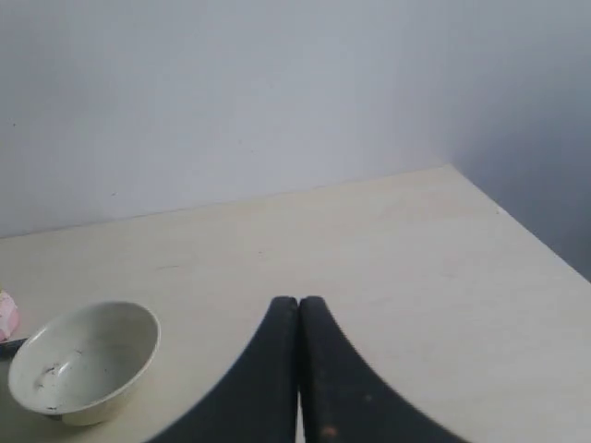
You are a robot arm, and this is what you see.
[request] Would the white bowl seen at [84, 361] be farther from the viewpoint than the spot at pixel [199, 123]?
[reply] No.
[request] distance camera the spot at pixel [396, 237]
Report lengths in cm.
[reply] Depth: 60.1 centimeters.
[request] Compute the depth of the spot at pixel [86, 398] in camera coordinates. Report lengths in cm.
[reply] Roughly 41.8 centimeters from the viewpoint.
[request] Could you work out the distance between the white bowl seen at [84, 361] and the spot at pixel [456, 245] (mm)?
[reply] Around 443 millimeters, point to point.
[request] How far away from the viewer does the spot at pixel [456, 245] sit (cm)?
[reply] Around 58.0 centimeters.
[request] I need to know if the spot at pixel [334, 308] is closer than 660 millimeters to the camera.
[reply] Yes.
